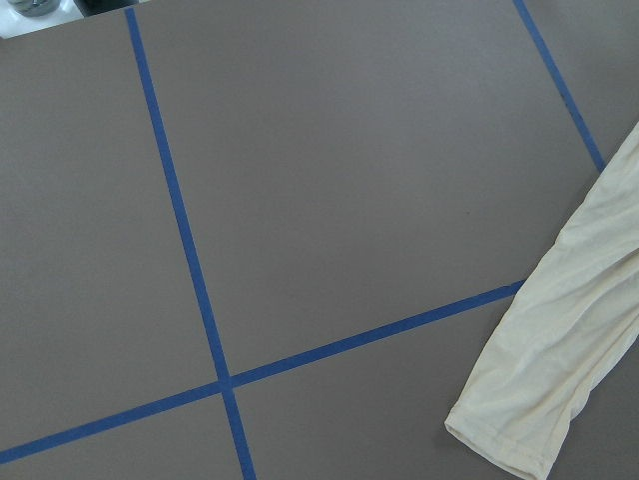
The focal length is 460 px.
> What's the z-distance of the spot at (155, 403) from the camera in millimeters?
Around 391 mm.
> What's the z-distance of the spot at (427, 181) from the camera in millimeters?
Around 444 mm.
> What's the z-distance of the spot at (591, 124) from the camera in millimeters?
Around 462 mm.
> What's the z-distance of the spot at (432, 203) from the camera in millimeters?
Around 439 mm.
> What's the z-distance of the spot at (237, 90) from the camera in millimeters?
Around 464 mm.
> What's the z-distance of the spot at (585, 451) from the camera in millimeters?
Around 388 mm.
> Tell me the distance between the camera and the spot at (493, 239). Give it in millimeters.
Around 431 mm.
> What's the distance between the spot at (585, 451) and the spot at (155, 403) in millimeters?
Around 364 mm.
